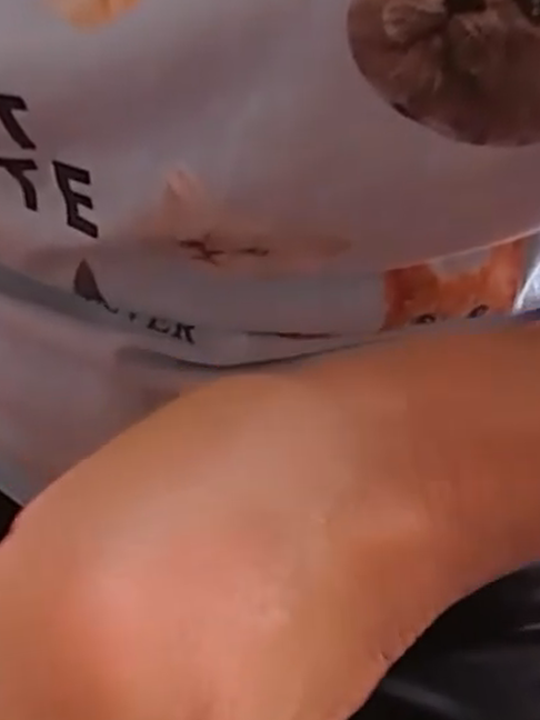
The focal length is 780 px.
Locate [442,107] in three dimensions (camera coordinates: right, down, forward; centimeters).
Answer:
(3.3, -4.6, 16.1)

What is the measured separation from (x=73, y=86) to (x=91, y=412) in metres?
0.108

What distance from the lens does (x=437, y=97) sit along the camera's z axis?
0.160m

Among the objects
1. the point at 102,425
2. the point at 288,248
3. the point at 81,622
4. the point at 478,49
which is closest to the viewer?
the point at 81,622

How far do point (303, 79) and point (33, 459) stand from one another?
0.560 ft

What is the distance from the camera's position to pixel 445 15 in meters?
0.147

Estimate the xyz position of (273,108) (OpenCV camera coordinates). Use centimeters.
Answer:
(0.1, -4.8, 16.8)

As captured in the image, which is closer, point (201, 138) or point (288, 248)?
point (201, 138)

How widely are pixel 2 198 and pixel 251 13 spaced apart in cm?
9.4

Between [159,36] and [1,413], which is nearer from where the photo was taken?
[159,36]

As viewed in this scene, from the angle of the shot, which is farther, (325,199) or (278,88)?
(325,199)

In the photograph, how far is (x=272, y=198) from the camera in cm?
18.8

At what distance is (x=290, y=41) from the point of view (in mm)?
156

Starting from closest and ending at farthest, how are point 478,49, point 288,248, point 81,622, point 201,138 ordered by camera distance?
point 81,622 < point 478,49 < point 201,138 < point 288,248

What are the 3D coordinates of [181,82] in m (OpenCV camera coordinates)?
(-0.017, -0.051, 0.167)

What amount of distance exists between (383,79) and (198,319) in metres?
0.099

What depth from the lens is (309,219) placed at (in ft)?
0.632

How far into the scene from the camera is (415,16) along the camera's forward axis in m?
0.147

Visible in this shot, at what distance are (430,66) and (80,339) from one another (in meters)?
0.126

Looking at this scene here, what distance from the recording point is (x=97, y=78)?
17.2cm

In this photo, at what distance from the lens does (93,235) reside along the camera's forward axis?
8.23 inches

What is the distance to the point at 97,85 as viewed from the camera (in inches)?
6.80

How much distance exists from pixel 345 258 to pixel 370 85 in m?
0.055
